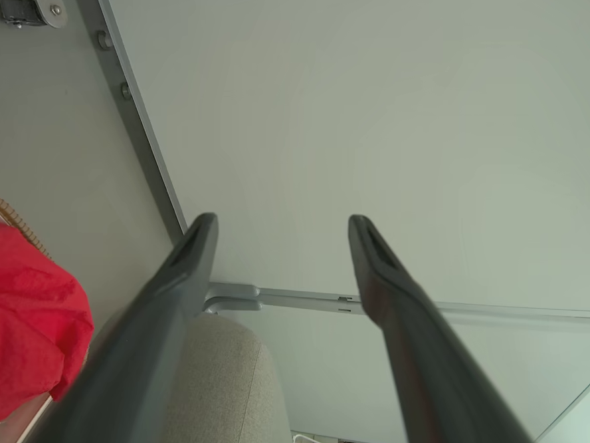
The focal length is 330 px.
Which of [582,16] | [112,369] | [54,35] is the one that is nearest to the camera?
[112,369]

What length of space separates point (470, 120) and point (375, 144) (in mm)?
158

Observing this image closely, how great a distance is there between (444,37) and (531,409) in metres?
1.260

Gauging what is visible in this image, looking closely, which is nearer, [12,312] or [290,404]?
[12,312]

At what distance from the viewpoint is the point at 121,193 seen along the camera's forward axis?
670 mm

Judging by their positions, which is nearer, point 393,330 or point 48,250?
point 393,330

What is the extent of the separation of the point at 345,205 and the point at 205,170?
315mm

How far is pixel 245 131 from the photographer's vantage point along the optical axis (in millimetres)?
622

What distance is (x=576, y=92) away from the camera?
49.1 cm

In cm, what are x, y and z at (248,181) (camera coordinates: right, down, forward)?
(-10.3, -8.8, 70.0)

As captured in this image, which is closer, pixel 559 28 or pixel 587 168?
pixel 559 28

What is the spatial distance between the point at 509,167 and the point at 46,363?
0.739 meters

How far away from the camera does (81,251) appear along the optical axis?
1.870 ft

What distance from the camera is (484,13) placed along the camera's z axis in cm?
44.8

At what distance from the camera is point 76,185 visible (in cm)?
55.0

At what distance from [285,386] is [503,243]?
97.7 cm

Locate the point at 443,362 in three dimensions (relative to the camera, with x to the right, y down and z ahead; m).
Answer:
(0.028, 0.026, 0.062)

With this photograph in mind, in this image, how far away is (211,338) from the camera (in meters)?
0.613

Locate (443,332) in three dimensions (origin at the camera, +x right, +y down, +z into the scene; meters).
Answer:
(0.030, 0.022, 0.068)

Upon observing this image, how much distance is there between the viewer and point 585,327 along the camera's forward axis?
2.703 feet

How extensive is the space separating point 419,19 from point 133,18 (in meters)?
0.464

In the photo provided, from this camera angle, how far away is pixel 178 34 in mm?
520

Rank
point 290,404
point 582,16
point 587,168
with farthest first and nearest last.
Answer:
point 290,404 > point 587,168 > point 582,16
